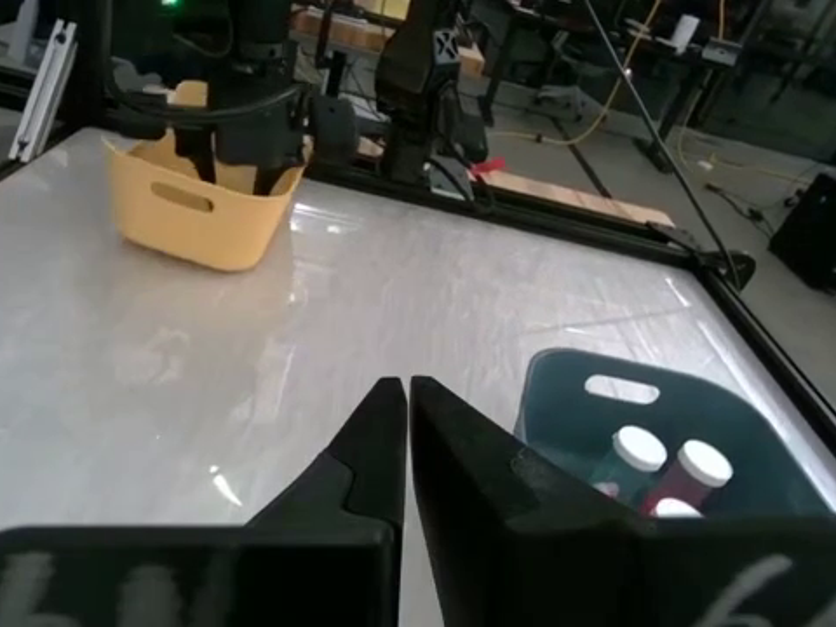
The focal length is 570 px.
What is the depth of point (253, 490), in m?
0.303
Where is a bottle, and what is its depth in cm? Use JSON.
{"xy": [634, 458], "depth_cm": 29.7}
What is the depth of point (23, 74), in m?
0.637
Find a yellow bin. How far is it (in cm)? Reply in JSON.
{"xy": [201, 220], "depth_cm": 41.5}
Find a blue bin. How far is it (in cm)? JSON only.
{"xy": [568, 424], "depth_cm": 35.5}
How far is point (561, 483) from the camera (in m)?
0.065
